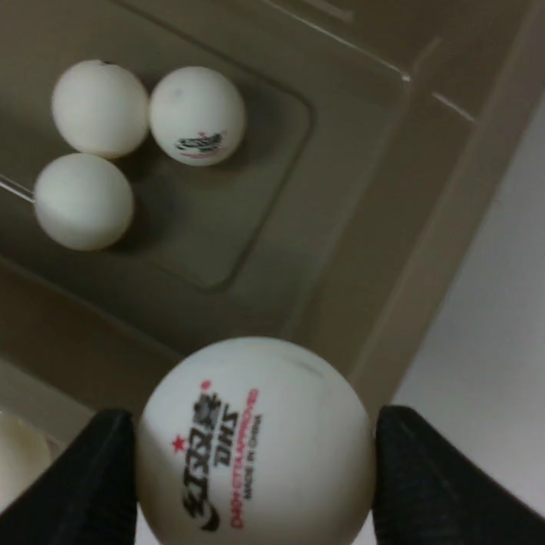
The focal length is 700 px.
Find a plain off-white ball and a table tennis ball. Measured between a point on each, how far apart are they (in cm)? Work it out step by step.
Plain off-white ball: at (100, 100), depth ≈ 27.4 cm
Table tennis ball: at (254, 434), depth ≈ 10.1 cm
Difference in the image plane ≈ 10.7 cm
Depth difference = 27.4 − 10.1 = 17.3 cm
Total distance = √(difference in the image plane² + depth difference²) = √(10.7² + 17.3²) = 20.3 cm
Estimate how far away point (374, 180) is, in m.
0.299
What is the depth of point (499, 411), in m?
0.295
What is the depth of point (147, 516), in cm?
10.8
